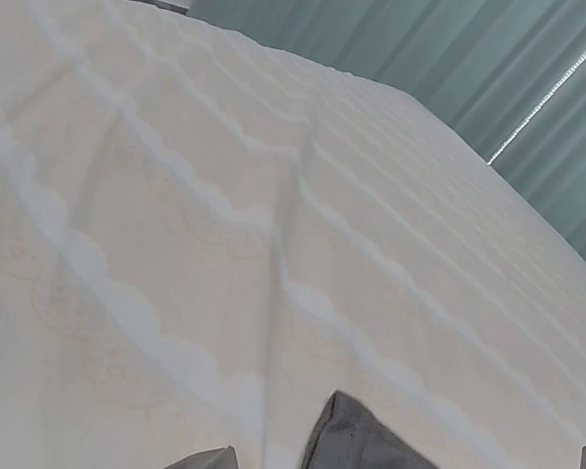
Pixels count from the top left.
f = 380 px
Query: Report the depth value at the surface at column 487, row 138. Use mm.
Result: 1214 mm
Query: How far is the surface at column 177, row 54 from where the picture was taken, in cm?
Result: 32.4 cm
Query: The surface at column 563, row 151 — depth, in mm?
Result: 1070 mm
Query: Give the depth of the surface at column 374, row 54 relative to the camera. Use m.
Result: 1.396 m
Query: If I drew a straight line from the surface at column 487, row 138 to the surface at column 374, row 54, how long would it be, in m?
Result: 0.556 m
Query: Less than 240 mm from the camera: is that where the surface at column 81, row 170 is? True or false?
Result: True
